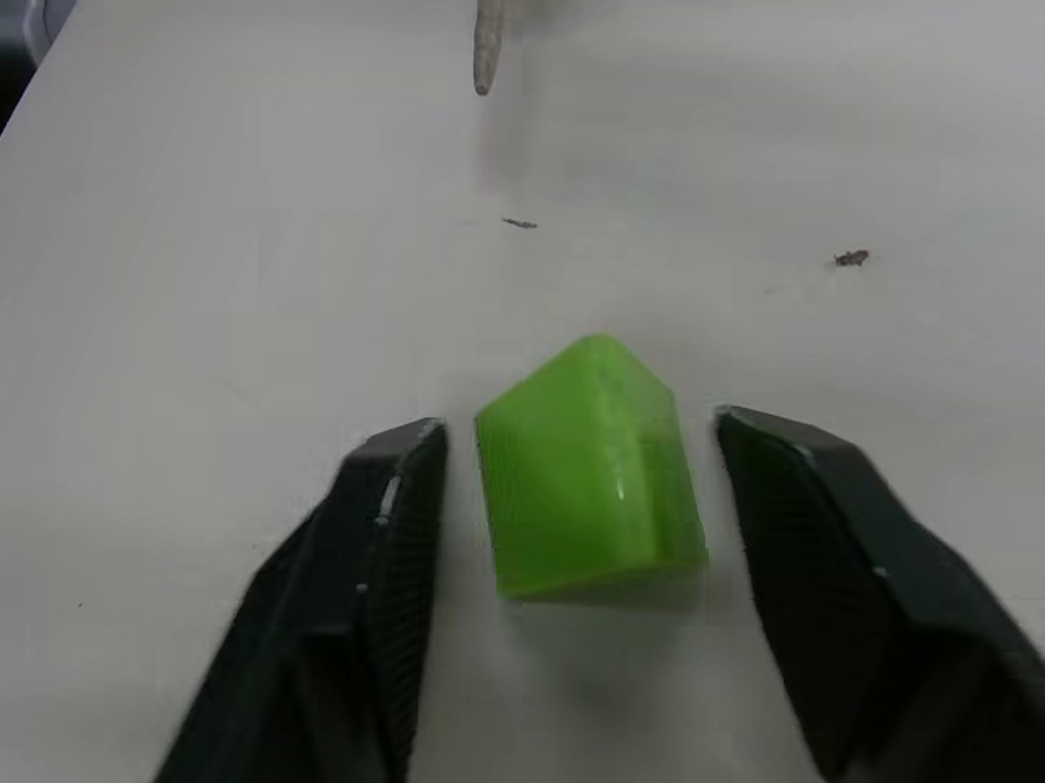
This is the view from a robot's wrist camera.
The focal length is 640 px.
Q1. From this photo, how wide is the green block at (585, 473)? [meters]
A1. Looks like 0.03 m.

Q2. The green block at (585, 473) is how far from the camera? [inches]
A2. It's roughly 3 in from the lens.

